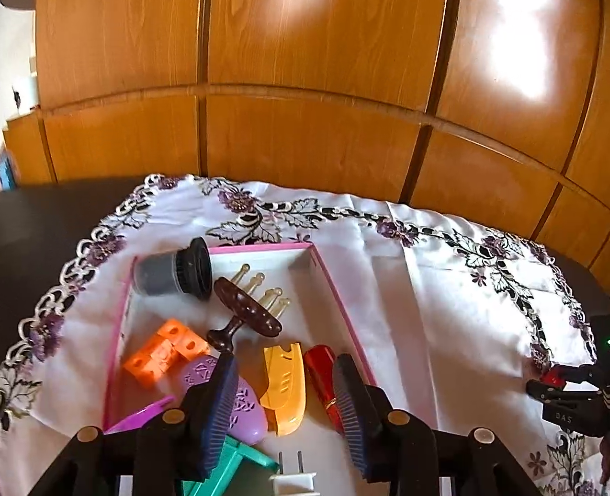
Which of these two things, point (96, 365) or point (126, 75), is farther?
point (126, 75)

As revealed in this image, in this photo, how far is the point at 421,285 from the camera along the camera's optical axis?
33.8 centimetres

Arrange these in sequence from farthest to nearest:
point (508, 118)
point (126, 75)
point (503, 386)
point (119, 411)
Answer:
point (508, 118) → point (126, 75) → point (503, 386) → point (119, 411)

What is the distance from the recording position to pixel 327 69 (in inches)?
15.95

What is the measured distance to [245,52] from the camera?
0.39m

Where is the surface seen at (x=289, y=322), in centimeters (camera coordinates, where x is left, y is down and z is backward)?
(1.4, 6.7, -25.9)

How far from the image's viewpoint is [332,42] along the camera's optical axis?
14.85 inches

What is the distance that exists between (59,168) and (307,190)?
1.807 feet

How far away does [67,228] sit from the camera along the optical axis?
0.34 m

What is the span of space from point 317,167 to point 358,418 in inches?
18.83

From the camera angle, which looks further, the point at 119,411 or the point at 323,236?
the point at 323,236

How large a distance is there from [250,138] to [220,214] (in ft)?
0.56

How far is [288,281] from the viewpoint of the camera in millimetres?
298

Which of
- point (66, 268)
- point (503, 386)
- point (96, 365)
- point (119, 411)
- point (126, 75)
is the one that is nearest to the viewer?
point (119, 411)

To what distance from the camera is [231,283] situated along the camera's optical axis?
0.700 feet

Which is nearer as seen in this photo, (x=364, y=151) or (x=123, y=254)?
(x=123, y=254)

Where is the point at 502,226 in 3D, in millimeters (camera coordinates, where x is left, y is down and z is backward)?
(-456, -62, -568)

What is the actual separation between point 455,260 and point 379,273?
144mm

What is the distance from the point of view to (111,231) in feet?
1.10

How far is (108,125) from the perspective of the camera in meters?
0.43

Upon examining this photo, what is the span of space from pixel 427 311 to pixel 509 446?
177 mm

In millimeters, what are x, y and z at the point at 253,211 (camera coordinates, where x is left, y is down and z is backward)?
(72, -52, -406)

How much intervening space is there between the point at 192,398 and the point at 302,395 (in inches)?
4.63
